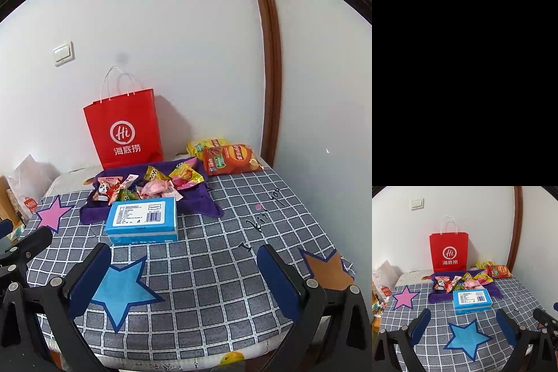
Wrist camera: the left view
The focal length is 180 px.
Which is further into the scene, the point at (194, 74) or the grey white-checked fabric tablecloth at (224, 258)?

the point at (194, 74)

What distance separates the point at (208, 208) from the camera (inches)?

approx. 16.7 in

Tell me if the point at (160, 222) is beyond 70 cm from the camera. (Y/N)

N

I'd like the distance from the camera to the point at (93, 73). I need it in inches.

approx. 19.1 in

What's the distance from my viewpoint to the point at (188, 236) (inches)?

approx. 15.0 in

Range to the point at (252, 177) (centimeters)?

approx. 54.2 cm

